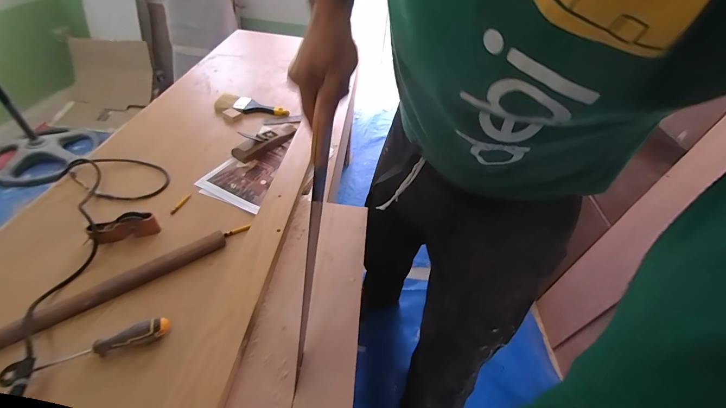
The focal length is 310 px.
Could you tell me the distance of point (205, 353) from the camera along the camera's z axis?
0.456 m

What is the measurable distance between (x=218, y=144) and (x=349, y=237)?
480 mm

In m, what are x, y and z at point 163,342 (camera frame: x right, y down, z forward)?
(-0.310, 0.216, 0.481)

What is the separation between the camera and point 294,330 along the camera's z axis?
1.642 ft

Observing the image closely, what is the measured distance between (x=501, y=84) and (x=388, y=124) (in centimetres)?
206.4

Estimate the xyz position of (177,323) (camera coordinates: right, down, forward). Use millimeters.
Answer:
(-298, 193, 497)

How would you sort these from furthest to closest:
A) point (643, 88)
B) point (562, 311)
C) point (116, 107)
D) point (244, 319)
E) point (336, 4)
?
point (116, 107) → point (562, 311) → point (244, 319) → point (336, 4) → point (643, 88)

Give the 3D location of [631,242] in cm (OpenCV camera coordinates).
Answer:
(74.4, 10.7, 85.5)

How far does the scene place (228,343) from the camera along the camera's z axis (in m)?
0.465

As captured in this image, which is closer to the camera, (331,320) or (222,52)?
(331,320)

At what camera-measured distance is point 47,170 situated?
5.108ft

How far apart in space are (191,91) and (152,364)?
87.4 cm

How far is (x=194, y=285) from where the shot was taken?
0.549 m

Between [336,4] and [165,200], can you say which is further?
[165,200]

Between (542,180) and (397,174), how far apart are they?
0.228 meters

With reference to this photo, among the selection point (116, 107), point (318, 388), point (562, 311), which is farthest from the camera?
point (116, 107)

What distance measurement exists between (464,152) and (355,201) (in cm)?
133.1

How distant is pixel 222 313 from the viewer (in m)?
0.499

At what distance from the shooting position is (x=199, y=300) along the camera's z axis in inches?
20.64

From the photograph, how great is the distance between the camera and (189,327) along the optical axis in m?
0.490

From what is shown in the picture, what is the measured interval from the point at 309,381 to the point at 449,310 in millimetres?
250

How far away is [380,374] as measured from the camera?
1079mm

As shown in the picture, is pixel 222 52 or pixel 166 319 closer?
pixel 166 319
